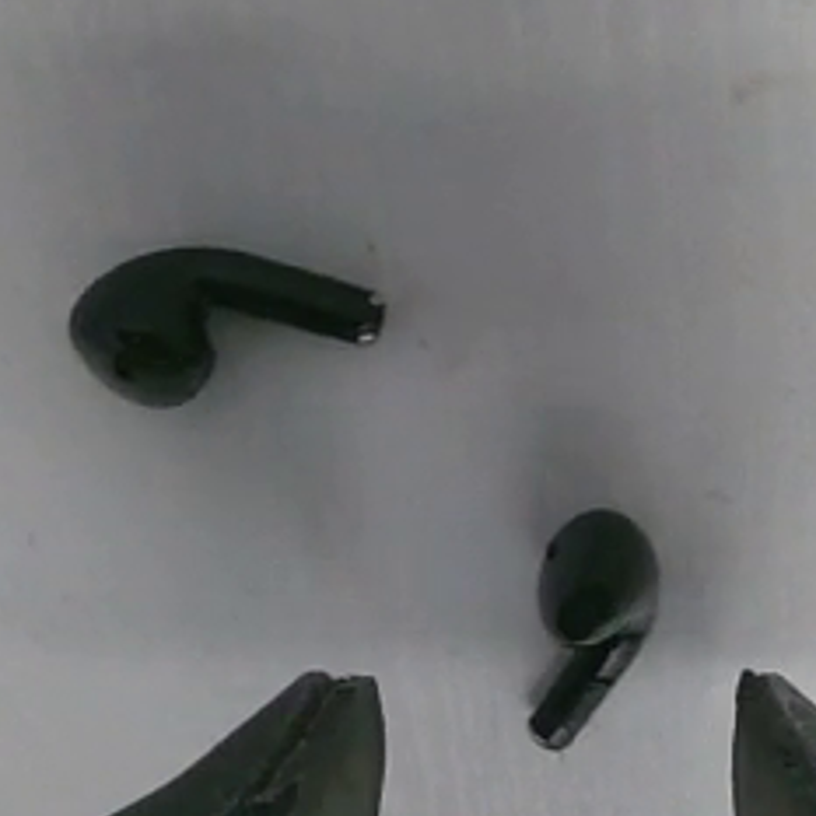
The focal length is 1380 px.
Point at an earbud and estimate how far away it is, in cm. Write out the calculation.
Pixel: (138, 323)
Endpoints: (81, 356), (324, 276)
Apparent size = √((324 - 81)² + (356 - 276)²) = 256 px
Actual size ≈ 2.7 cm
Depth = focal length · actual size / apparent size = 1380 · 2.7 / 256 = 14.6 cm
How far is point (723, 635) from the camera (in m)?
0.16
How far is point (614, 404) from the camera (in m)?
0.15
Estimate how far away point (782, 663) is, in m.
0.16
